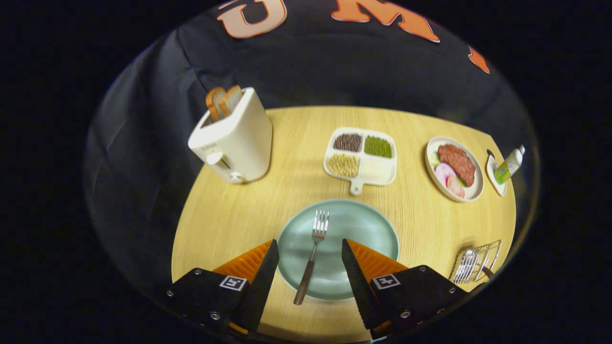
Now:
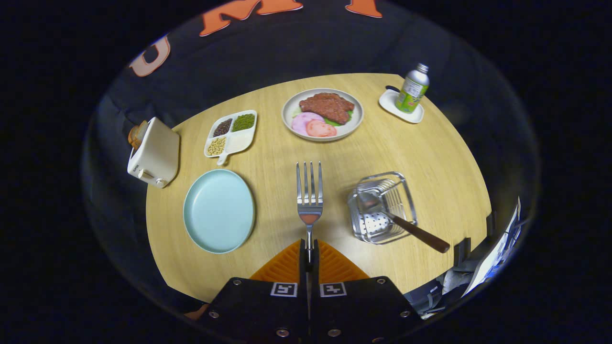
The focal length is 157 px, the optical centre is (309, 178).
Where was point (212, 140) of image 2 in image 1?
[334, 153]
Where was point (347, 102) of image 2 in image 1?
[472, 164]
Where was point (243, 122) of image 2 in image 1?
[378, 147]
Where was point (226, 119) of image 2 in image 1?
[350, 132]
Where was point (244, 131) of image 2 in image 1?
[382, 159]
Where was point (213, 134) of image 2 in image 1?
[334, 146]
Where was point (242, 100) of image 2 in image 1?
[363, 115]
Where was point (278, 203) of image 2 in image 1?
[410, 256]
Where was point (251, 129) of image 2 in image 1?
[391, 161]
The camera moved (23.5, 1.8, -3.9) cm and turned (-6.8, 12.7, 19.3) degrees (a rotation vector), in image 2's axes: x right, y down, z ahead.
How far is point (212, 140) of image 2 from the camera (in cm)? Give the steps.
Match in image 1: (334, 153)
Lens distortion: too large to triangulate
Depth ≈ 38.6 cm
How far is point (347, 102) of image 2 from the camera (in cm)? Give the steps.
Match in image 1: (472, 164)
Lens distortion: too large to triangulate
Depth ≈ 35.6 cm
